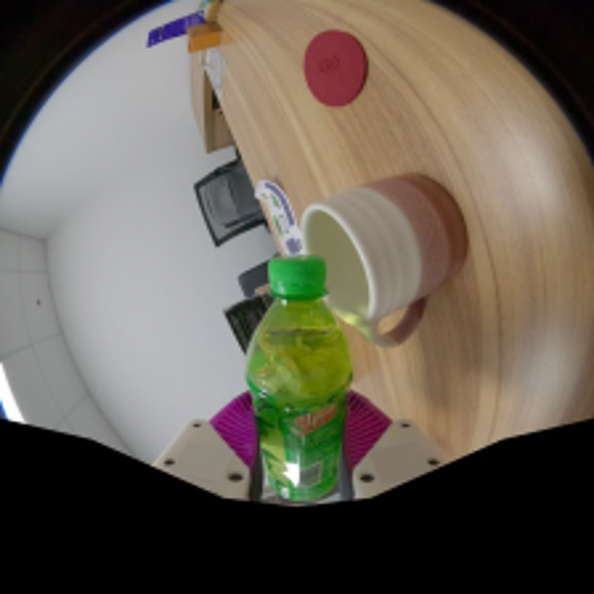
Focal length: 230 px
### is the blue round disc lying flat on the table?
The round disc on the table is red, not blue.

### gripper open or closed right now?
closed around a bottle

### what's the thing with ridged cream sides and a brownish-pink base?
a mug

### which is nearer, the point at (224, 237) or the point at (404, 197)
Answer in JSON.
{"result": "point at (404, 197)"}

